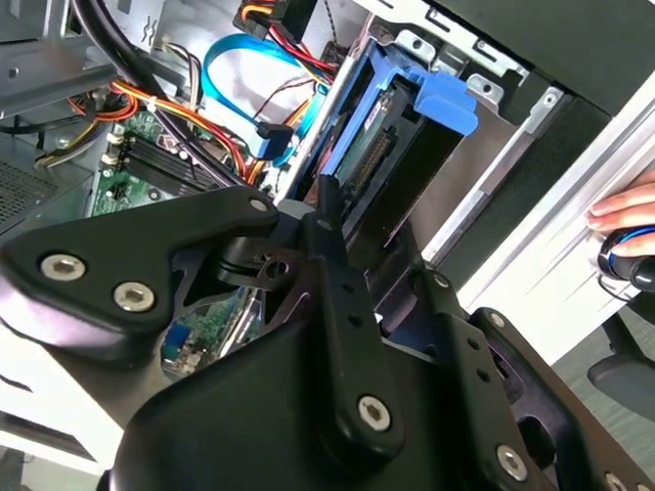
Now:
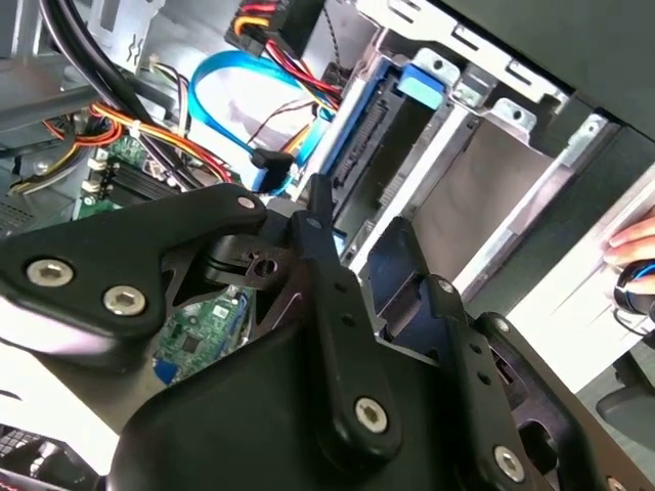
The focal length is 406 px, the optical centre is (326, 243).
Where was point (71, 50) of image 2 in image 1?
[94, 32]
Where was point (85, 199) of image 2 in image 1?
[104, 172]
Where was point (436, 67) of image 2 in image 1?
[415, 46]
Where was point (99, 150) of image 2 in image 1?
[116, 125]
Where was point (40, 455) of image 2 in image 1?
hidden
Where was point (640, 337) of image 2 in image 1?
[624, 302]
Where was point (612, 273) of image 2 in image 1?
[596, 241]
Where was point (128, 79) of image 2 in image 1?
[143, 58]
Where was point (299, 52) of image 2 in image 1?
[298, 37]
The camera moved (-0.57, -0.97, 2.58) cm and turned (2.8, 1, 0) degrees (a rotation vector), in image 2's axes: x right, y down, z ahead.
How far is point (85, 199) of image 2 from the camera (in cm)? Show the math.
Same point in image 1: (104, 172)
Lens distortion: small
With the camera's turn undone = (104, 172) rotated by (-2.8, -1, 0) degrees = (96, 192)
Parallax in x = 96 − 85 = 11 px
Pixels from centre = 96 − 326 = -230 px
Depth = (focal length × move right − pixels from centre × move ahead) / parallax = (406 × (-0.57) − (-230) × 2.58) / 11 = (-231.42 − (-593.4)) / 11 = 361.98 / 11 = 32.9 cm
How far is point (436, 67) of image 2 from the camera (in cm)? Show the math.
Same point in image 1: (415, 46)
Lens distortion: small
With the camera's turn undone = (415, 46) rotated by (-2.8, -1, 0) degrees = (406, 71)
Parallax in x = 406 − 436 = -30 px
Pixels from centre = 406 − 326 = 80 px
Depth = (focal length × move right − pixels from centre × move ahead) / parallax = (406 × (-0.57) − 80 × 2.58) / (-30) = (-231.42 − 206.4) / (-30) = -437.82 / (-30) = 14.6 cm
